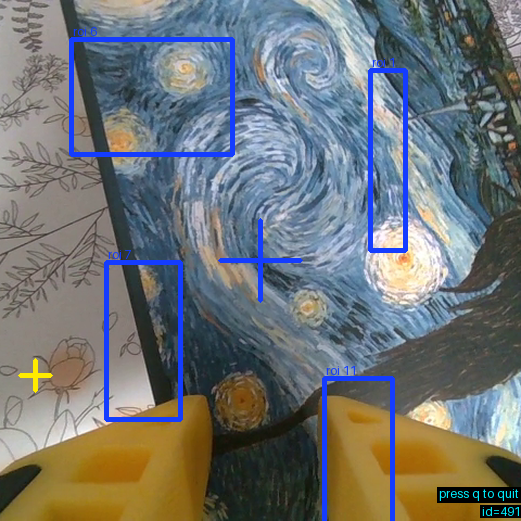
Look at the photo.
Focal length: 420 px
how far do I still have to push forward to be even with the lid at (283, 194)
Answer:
36 mm
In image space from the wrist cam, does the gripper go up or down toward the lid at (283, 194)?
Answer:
Up
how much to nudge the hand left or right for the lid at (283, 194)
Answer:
6 mm right
